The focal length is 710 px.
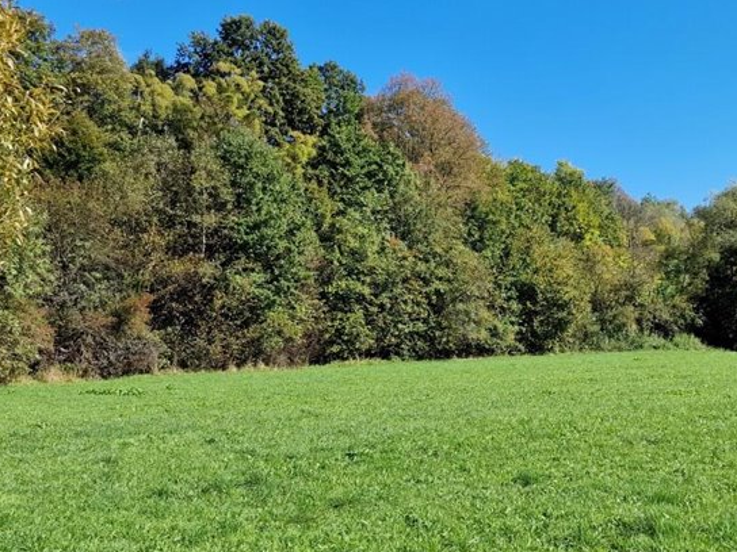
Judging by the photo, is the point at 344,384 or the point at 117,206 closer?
the point at 344,384

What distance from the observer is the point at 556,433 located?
522 inches

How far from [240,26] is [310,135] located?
1160cm

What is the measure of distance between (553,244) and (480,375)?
27911 mm

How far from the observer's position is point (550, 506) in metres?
8.04

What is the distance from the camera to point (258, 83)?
5272 centimetres

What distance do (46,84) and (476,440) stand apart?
9.69 meters

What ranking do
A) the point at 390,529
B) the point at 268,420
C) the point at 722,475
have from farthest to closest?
the point at 268,420 → the point at 722,475 → the point at 390,529

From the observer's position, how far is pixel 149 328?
37113mm

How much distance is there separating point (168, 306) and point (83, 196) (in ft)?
22.4

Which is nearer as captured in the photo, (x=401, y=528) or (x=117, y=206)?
(x=401, y=528)

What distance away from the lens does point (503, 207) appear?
5417cm

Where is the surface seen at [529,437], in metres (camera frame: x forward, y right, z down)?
(13.00, 2.99, 2.97)

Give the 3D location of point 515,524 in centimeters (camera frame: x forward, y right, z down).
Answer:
(738, 155, 258)

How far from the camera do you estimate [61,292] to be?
3477cm

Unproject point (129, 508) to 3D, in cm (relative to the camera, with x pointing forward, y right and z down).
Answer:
(872, -277, 272)

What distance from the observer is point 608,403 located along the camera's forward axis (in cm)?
1748

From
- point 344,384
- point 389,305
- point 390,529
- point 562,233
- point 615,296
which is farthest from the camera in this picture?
point 562,233

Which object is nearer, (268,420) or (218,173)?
(268,420)

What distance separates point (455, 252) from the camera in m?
47.9

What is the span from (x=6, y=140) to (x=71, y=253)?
3268 cm

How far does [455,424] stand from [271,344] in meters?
25.2

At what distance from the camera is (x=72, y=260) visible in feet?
116
